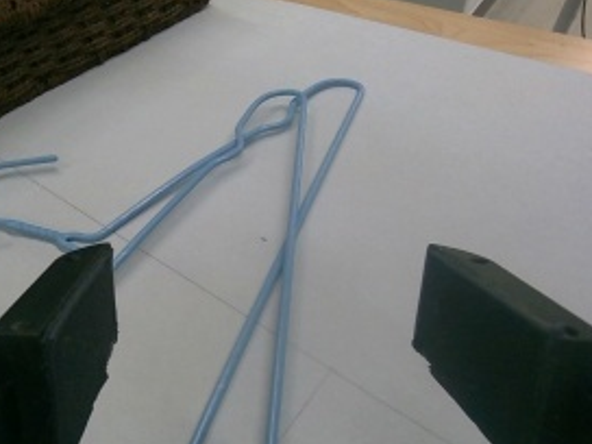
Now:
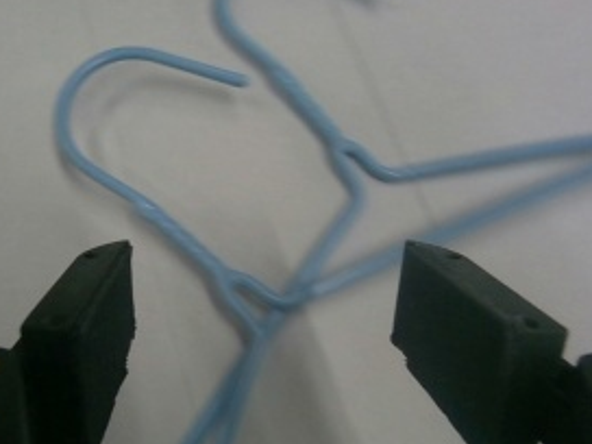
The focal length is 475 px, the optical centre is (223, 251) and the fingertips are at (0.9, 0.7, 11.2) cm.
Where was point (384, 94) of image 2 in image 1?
[78, 203]
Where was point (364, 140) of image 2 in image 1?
[75, 228]
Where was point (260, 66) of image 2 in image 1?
out of view
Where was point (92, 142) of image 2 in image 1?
out of view
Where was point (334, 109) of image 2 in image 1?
[51, 224]
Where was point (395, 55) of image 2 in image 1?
[77, 185]
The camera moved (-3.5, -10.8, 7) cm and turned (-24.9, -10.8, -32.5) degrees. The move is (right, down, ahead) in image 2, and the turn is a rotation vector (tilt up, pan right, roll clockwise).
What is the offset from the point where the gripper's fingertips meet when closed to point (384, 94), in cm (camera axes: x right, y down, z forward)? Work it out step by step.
Match in image 1: (78, 203)
Lens distortion: small
With the camera's turn undone = (78, 203) rotated by (24.9, 10.8, 32.5) degrees = (270, -74)
Disparity in y = -74 − 94 = -168 px
Pixels from centre = -74 − 251 = -325 px
Depth = (focal length × move down − pixels from centre × move ahead) / disparity = (475 × (-10.8) − (-325) × 7) / (-168) = (-5130 − (-2275)) / (-168) = -2855 / (-168) = 17.0 cm
Right of the camera = (x − centre x) × depth / focal length = (384 − 223) × 17.0 / 475 = 5.8 cm
Down from the camera = (y − centre y) × depth / focal length = (94 − 251) × 17.0 / 475 = -5.6 cm
From the fingertips = (right, down, depth) − fingertips = (5.8, -5.6, 17.0) − (0.9, 0.7, 11.2) = (4.9, -6.3, 5.8) cm
If I closed now, would that point be between the fingertips? no
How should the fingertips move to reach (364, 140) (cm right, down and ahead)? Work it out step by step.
Match in image 1: (75, 228)
Lens distortion: small
With the camera's turn undone = (75, 228) rotated by (24.9, 10.8, 32.5) degrees = (252, -46)
Disparity in y = -46 − 140 = -186 px
Pixels from centre = -46 − 251 = -297 px
Depth = (focal length × move down − pixels from centre × move ahead) / disparity = (475 × (-10.8) − (-297) × 7) / (-186) = (-5130 − (-2079)) / (-186) = -3051 / (-186) = 16.4 cm
Right of the camera = (x − centre x) × depth / focal length = (364 − 223) × 16.4 / 475 = 4.9 cm
Down from the camera = (y − centre y) × depth / focal length = (140 − 251) × 16.4 / 475 = -3.8 cm
From the fingertips = (right, down, depth) − fingertips = (4.9, -3.8, 16.4) − (0.9, 0.7, 11.2) = (4.0, -4.5, 5.2) cm
If I closed now, would that point be between the fingertips? no
